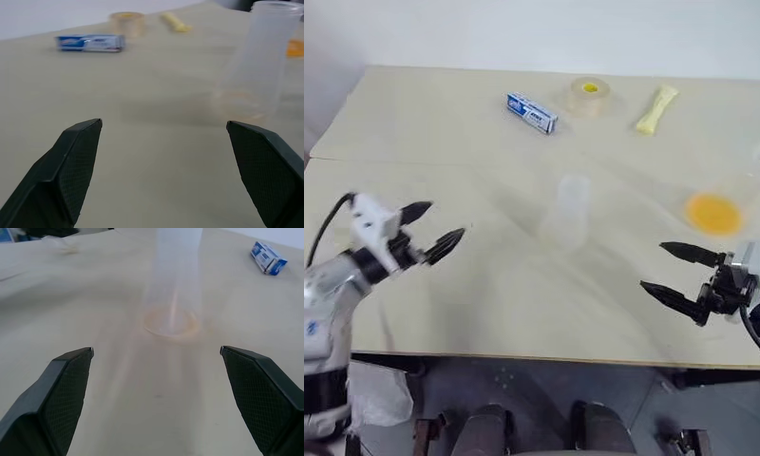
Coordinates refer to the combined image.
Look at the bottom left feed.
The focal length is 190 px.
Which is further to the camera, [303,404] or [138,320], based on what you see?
[138,320]

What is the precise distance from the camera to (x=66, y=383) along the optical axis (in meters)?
0.068

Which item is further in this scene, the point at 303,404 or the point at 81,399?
the point at 81,399

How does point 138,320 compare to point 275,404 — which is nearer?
point 275,404

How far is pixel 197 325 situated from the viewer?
0.908 ft

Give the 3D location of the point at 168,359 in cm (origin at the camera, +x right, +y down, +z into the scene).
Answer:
(2.2, 2.1, 22.2)

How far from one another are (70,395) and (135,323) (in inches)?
8.32

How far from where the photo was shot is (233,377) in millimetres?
90

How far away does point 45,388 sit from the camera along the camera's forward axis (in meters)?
0.060

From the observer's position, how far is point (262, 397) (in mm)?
67

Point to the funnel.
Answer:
[64, 246]

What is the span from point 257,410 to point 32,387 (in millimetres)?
81

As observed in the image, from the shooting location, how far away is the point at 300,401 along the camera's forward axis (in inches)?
2.22

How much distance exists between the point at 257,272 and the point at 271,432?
18.89 inches

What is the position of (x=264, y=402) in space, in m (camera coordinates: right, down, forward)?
(0.041, 0.022, 0.066)

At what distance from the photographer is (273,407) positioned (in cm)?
6.2

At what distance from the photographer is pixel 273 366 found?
0.070 meters

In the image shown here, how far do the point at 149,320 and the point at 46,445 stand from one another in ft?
0.776
